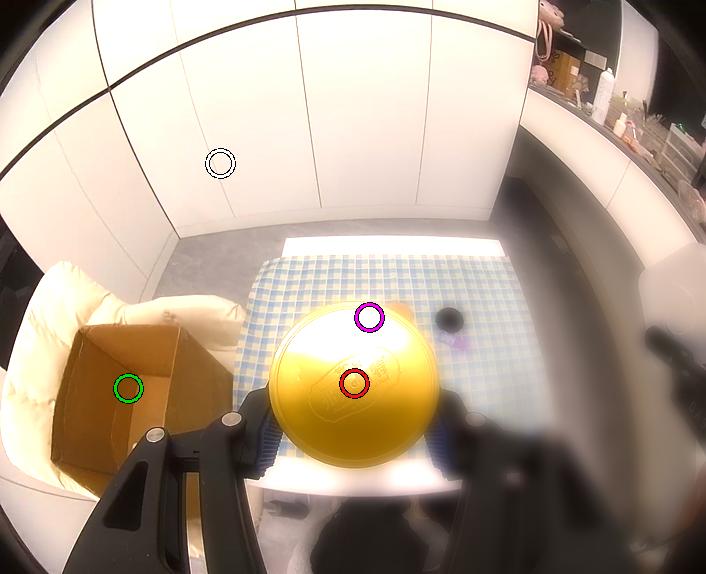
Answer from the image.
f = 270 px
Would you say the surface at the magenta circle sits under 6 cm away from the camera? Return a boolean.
false
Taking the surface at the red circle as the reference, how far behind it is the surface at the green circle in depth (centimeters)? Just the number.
35.8
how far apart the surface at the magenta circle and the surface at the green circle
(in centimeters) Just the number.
65.7
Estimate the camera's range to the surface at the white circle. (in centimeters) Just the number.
102.4
